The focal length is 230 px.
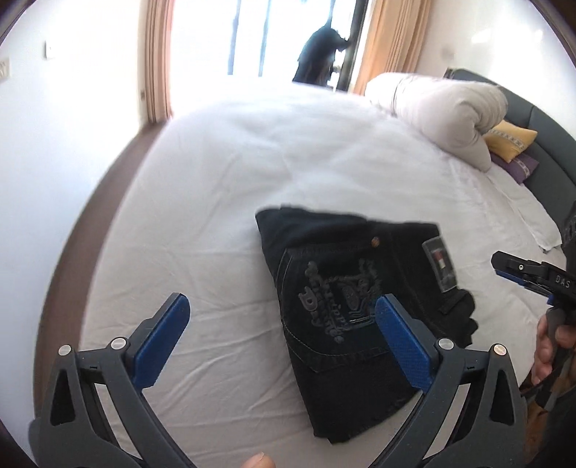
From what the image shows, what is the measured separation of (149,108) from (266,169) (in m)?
2.23

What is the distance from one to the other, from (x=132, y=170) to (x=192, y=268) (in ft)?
5.49

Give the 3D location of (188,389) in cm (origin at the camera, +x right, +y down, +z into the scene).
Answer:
(-7.7, 12.2, 13.2)

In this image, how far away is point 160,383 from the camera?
5.07 inches

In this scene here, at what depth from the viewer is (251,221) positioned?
275 mm

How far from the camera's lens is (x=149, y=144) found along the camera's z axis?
5.405ft

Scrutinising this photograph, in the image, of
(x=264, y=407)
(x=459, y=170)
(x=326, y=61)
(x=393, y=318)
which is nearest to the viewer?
(x=393, y=318)

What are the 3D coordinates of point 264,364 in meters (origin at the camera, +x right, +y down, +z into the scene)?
(-0.019, 0.107, 0.162)

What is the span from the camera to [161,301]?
177mm

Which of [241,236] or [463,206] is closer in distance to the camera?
[241,236]

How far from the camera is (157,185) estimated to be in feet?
0.96

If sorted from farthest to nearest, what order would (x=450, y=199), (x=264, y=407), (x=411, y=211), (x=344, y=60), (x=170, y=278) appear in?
(x=344, y=60) > (x=450, y=199) > (x=411, y=211) > (x=170, y=278) > (x=264, y=407)

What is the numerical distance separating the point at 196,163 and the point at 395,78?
1331 millimetres

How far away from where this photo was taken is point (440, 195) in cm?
45.5

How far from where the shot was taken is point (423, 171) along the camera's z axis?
537 millimetres

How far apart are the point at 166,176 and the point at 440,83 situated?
1.20 m

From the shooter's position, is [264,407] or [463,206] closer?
[264,407]

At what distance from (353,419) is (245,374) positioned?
93 millimetres

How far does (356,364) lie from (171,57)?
8.170 ft

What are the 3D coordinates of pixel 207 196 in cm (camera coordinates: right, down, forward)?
(-11.1, -5.2, 29.6)

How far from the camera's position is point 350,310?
0.18 metres

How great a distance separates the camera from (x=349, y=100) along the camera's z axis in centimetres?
110.5

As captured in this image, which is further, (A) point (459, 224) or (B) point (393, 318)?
(A) point (459, 224)
